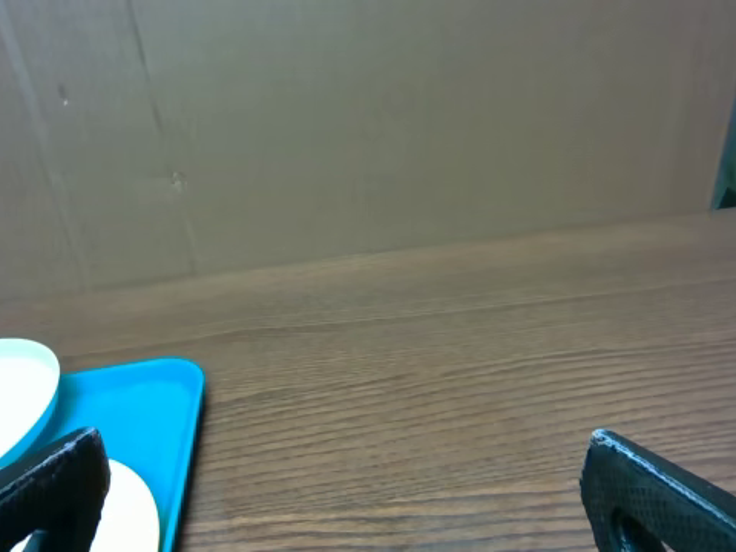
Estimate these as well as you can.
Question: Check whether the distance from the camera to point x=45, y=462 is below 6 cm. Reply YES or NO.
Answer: NO.

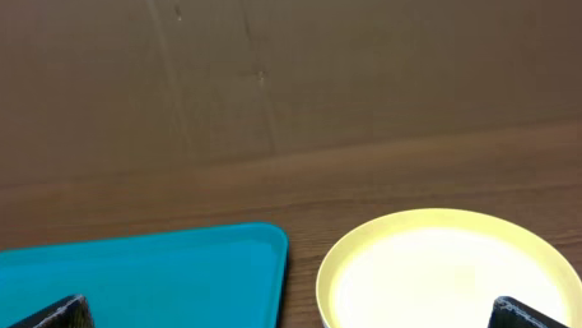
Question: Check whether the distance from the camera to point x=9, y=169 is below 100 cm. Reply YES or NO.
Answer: YES.

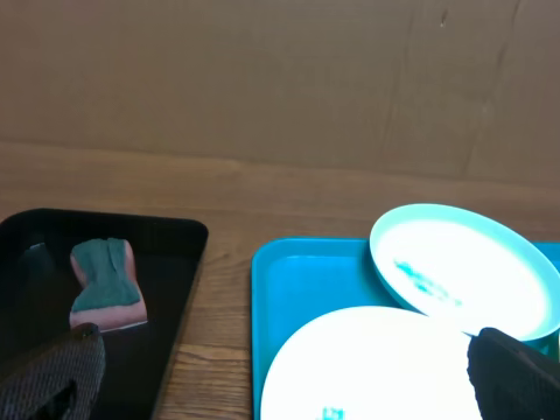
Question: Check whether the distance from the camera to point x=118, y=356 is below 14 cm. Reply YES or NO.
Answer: NO.

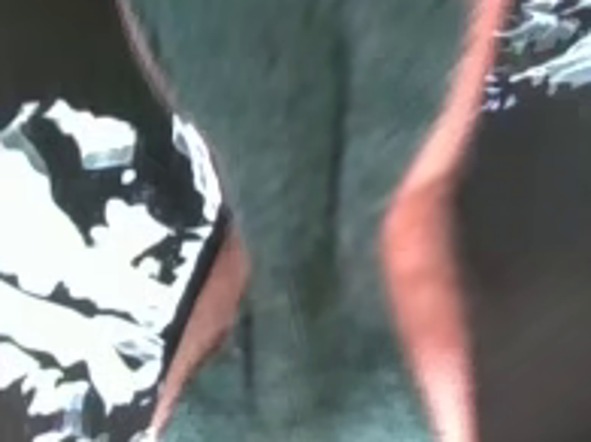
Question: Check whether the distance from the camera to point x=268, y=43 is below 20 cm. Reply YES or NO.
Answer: YES.

